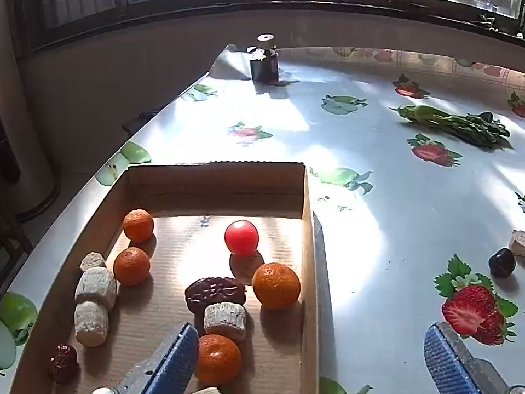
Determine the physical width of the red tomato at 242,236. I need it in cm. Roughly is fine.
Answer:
Around 3 cm.
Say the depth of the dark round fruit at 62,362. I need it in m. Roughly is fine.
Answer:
Around 0.18 m.
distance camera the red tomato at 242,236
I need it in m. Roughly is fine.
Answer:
Around 0.27 m.
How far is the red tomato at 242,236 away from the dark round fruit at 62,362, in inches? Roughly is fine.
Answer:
Around 7 in.
